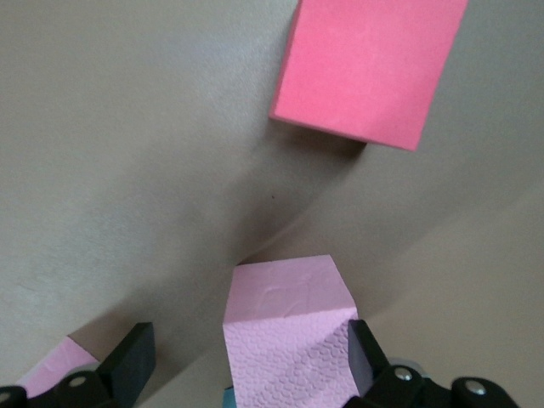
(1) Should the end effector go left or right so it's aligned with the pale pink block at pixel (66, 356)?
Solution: left
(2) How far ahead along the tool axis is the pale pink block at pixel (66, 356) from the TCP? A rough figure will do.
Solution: 0.04 m
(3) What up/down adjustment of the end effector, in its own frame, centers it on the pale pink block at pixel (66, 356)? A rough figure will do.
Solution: 0.04 m down
